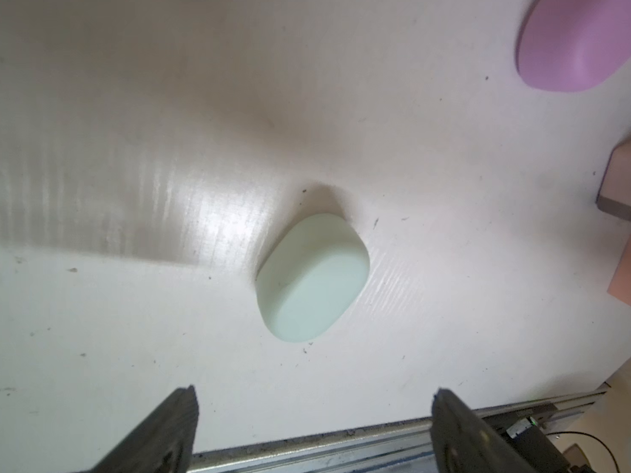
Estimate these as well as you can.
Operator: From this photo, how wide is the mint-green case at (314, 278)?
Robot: 6 centimeters
